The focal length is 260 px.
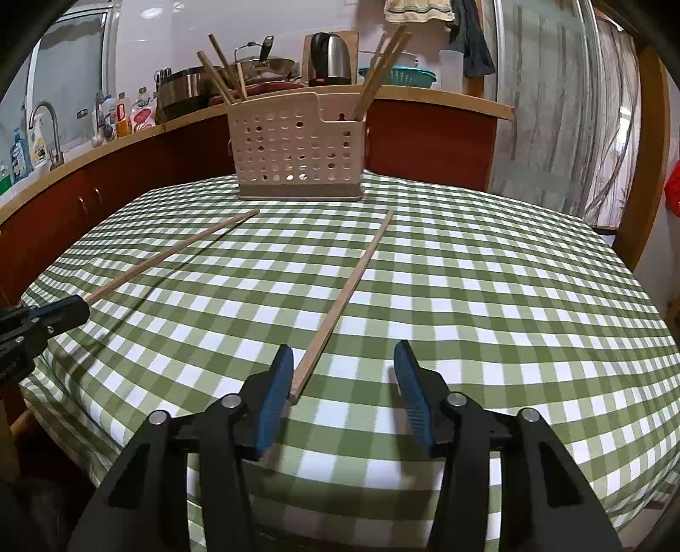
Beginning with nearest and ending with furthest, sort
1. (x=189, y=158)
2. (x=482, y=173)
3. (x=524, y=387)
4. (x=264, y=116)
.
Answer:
1. (x=524, y=387)
2. (x=264, y=116)
3. (x=482, y=173)
4. (x=189, y=158)

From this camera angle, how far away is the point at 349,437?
106 mm

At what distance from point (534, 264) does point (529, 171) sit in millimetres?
1440

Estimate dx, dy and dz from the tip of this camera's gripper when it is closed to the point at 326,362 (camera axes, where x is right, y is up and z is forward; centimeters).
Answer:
(-1.0, -0.5, 1.0)

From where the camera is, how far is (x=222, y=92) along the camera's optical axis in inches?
9.77

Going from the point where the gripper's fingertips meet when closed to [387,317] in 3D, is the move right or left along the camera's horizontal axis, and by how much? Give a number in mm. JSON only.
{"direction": "right", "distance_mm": 28}

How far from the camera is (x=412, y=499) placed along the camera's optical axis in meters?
0.078

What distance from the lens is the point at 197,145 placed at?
70.4cm

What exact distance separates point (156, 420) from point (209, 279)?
157 millimetres

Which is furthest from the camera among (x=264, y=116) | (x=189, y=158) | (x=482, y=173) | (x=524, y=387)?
(x=189, y=158)

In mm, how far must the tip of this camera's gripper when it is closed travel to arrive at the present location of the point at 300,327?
41

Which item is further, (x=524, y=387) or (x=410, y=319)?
(x=410, y=319)

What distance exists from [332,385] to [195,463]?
82 mm

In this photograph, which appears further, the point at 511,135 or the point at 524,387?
the point at 511,135

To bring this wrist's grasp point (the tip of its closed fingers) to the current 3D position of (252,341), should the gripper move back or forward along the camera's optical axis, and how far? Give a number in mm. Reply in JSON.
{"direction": "forward", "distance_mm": 21}

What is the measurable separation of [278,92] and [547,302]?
29.26 inches

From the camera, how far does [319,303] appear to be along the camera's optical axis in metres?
0.175

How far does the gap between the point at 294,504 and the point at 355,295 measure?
0.136m

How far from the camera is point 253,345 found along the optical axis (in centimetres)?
14.8

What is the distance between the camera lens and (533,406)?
105mm

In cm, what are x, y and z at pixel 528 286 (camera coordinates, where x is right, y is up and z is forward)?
(16.3, 0.0, 18.7)

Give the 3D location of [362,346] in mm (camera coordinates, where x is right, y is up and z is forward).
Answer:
(12, -35, 147)

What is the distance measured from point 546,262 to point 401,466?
255 mm

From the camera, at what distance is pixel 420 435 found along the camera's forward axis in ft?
0.221

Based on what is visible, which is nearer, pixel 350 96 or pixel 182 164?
pixel 350 96

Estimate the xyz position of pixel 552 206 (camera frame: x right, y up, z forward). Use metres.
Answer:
(1.296, 0.494, 1.162)

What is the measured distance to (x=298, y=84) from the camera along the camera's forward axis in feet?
2.635
